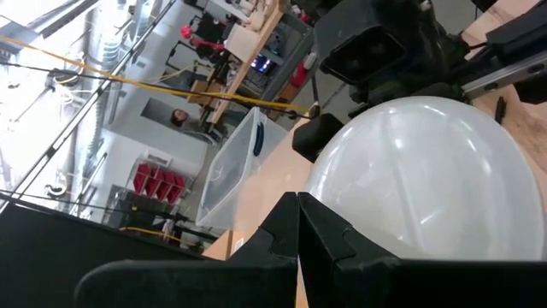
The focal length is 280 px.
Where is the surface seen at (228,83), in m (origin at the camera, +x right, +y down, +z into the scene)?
(-0.439, -0.683, 2.572)

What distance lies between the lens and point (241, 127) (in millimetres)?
1026

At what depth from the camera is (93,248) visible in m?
0.935

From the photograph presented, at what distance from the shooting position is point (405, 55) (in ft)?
0.603

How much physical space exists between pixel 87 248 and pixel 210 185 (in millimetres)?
470

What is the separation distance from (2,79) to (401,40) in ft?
10.234

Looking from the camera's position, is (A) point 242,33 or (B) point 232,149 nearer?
(B) point 232,149

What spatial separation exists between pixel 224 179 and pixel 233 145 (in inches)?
5.76

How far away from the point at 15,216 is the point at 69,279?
258 mm

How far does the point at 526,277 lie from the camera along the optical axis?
3.6 cm

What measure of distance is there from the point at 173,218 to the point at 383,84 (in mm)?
2482

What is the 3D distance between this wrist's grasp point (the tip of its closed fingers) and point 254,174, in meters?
0.736

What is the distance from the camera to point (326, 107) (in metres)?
2.550

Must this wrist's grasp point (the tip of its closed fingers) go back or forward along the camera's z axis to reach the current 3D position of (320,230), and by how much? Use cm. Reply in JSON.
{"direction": "back", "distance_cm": 3.6}

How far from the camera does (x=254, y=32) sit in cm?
221.5

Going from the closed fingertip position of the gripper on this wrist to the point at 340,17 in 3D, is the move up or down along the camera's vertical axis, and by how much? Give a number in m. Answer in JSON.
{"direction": "up", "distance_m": 0.110}

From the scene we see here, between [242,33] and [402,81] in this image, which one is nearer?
[402,81]

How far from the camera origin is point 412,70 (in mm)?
195

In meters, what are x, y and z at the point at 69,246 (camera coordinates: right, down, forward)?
(-0.678, 0.295, 0.899)

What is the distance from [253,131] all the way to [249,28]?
163.2 cm

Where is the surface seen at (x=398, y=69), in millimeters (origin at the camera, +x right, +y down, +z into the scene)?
(87, -61, 194)

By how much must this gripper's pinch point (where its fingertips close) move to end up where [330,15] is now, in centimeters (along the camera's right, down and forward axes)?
(2.6, -11.4, 7.5)

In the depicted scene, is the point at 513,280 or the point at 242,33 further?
the point at 242,33

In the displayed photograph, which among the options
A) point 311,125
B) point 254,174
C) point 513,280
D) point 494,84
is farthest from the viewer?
point 254,174

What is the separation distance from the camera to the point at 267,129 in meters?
0.920

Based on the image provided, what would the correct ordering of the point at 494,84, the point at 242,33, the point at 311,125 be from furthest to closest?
the point at 242,33
the point at 311,125
the point at 494,84

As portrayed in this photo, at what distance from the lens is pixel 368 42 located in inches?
6.80
